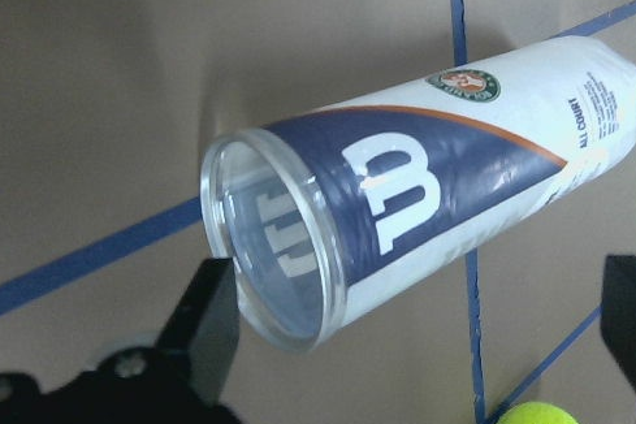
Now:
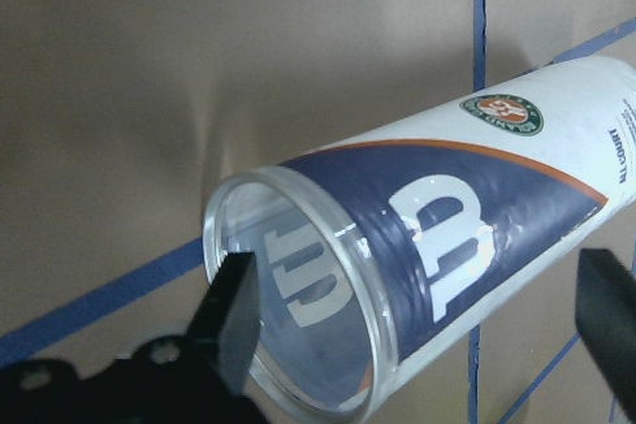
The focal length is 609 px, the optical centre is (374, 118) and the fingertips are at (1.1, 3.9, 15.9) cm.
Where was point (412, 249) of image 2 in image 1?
[360, 192]
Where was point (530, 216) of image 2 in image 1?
[479, 170]
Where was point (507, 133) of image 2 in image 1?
[463, 100]
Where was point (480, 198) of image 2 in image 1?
[428, 152]
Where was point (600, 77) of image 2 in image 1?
[568, 53]
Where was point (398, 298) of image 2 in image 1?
[345, 232]
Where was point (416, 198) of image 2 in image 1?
[367, 151]
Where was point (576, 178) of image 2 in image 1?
[531, 141]
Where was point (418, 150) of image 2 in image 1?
[375, 114]
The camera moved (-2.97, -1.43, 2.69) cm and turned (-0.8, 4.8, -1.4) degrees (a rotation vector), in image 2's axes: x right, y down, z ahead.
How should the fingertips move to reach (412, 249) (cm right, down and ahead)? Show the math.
Match in image 1: (360, 192)
Lens distortion: small
With the camera's turn undone = (360, 192) rotated by (0.8, -4.8, 1.4) degrees = (307, 183)
Shift in x = 307 − 412 = -105 px
Pixels from centre = 307 − 374 = -67 px
Depth = (focal length × move right − pixels from centre × move ahead) ÷ shift = (609 × (-2.97) − (-67) × 2.69) ÷ (-105) = (-1808.73 − (-180.23)) ÷ (-105) = -1628.5 ÷ (-105) = 15.5 cm
Right of the camera = (x − centre x) × depth ÷ focal length = (412 − 374) × 15.5 ÷ 609 = 1.0 cm
Down from the camera = (y − centre y) × depth ÷ focal length = (249 − 118) × 15.5 ÷ 609 = 3.3 cm
From the fingertips = (right, down, depth) − fingertips = (1.0, 3.3, 15.5) − (1.1, 3.9, 15.9) = (-0.1, -0.6, -0.4) cm
Between the fingers? yes
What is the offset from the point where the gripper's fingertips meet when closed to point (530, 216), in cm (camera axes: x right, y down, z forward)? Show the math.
Match in image 1: (479, 170)
Lens distortion: small
With the camera's turn undone = (479, 170) rotated by (0.8, -4.8, 1.4) degrees = (426, 163)
Shift in x = 426 − 530 = -104 px
Pixels from centre = 426 − 374 = 52 px
Depth = (focal length × move right − pixels from centre × move ahead) ÷ shift = (609 × (-2.97) − 52 × 2.69) ÷ (-104) = (-1808.73 − 139.88) ÷ (-104) = -1948.61 ÷ (-104) = 18.7 cm
Right of the camera = (x − centre x) × depth ÷ focal length = (530 − 374) × 18.7 ÷ 609 = 4.8 cm
Down from the camera = (y − centre y) × depth ÷ focal length = (216 − 118) × 18.7 ÷ 609 = 3.0 cm
From the fingertips = (right, down, depth) − fingertips = (4.8, 3.0, 18.7) − (1.1, 3.9, 15.9) = (3.7, -0.9, 2.8) cm
Between the fingers? no
